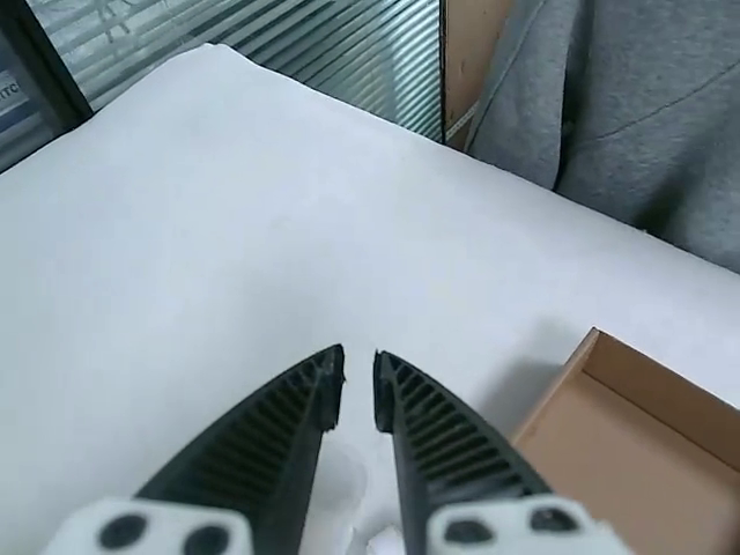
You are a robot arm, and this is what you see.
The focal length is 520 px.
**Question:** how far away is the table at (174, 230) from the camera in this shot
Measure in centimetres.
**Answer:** 44cm.

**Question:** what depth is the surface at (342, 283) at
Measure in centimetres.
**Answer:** 40cm.

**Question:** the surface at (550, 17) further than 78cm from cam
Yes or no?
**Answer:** No.

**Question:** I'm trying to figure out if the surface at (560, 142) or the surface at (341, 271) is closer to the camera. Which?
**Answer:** The surface at (341, 271).

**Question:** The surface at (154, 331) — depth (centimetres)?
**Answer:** 39cm.

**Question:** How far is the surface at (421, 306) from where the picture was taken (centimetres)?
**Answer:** 39cm.

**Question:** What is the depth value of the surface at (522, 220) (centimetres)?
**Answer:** 44cm.

